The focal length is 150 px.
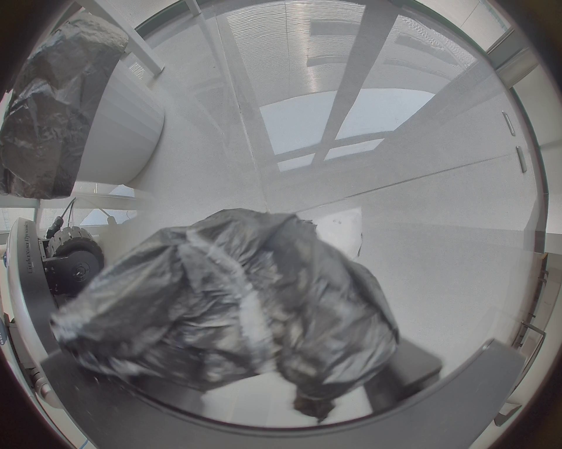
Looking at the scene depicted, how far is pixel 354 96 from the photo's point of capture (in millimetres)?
173

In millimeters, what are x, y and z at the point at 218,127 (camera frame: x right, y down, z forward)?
(-92, -144, 193)

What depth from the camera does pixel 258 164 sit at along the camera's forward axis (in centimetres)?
20.1

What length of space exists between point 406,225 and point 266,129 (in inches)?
9.29

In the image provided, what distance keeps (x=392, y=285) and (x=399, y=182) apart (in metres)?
0.148

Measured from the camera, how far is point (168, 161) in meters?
0.201

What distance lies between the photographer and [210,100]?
0.628ft

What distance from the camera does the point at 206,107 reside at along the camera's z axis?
7.57 inches

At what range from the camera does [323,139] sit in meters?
0.193

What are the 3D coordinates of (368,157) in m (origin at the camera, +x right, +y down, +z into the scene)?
(0.124, -0.094, 0.185)

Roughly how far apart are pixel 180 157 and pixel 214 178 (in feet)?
0.245

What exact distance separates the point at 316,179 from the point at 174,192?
0.213 m

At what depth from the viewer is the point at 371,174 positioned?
0.606ft

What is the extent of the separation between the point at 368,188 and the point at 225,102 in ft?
0.826

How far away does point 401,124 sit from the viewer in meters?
0.169

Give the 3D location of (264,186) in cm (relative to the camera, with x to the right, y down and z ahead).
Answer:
(-2.1, -5.3, 20.6)

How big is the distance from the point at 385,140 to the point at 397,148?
0.89 inches

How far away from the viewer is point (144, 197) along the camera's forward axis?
207 millimetres
